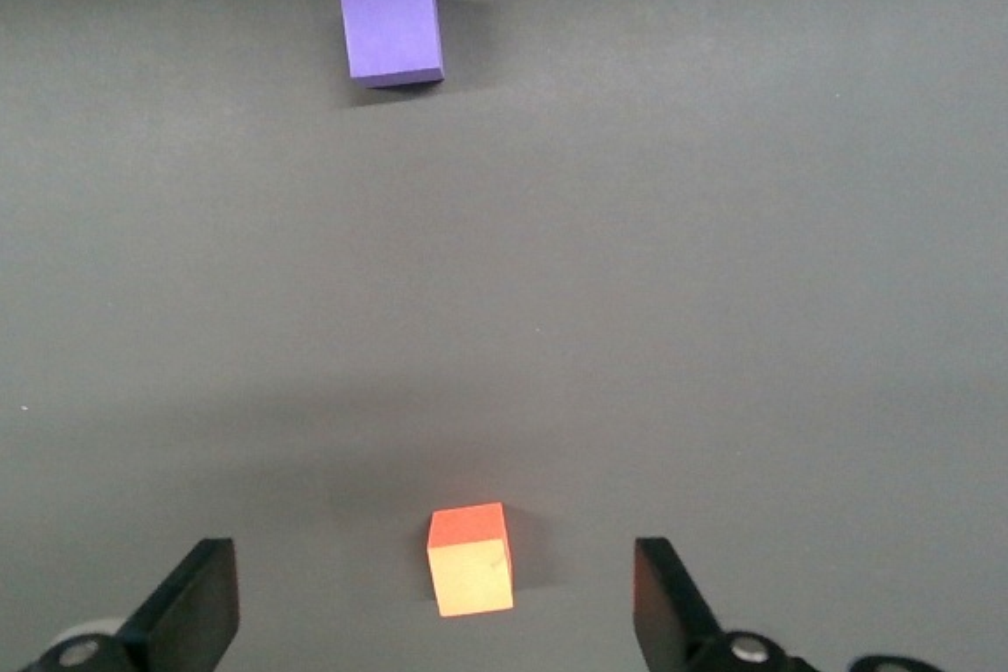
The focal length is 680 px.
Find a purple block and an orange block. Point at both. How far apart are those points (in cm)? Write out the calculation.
Purple block: at (389, 14), depth ≈ 44.5 cm
Orange block: at (468, 543), depth ≈ 52.6 cm
Difference across the image ≈ 37.8 cm
Depth difference = 52.6 - 44.5 = 8.1 cm
Distance = √(difference across the image² + depth difference²) = √(37.8² + 8.1²) = 38.7 cm
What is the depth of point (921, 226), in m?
0.523
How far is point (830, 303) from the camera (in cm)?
53.6
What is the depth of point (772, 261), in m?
0.531
